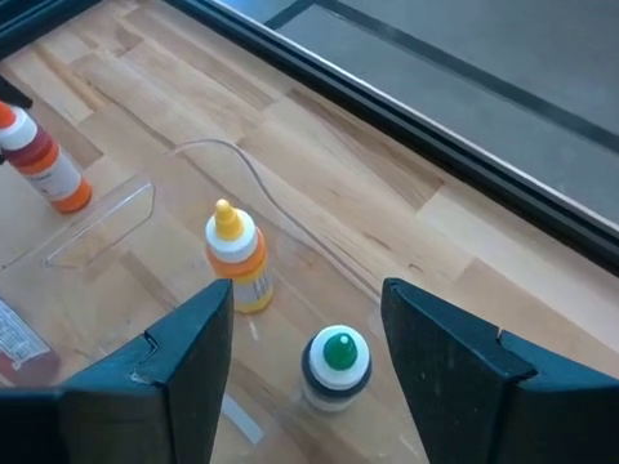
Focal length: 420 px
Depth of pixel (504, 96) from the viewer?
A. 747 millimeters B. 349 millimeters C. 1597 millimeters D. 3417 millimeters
C
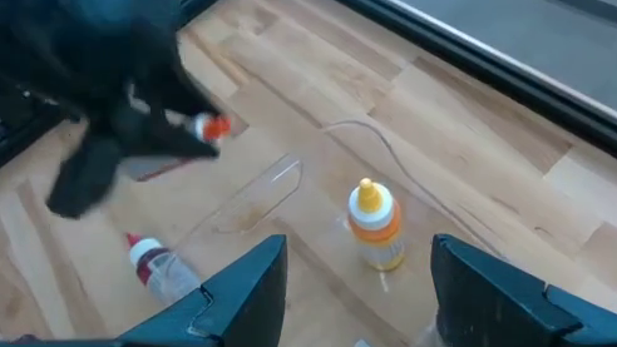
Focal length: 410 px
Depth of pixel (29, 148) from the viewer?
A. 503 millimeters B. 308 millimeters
A
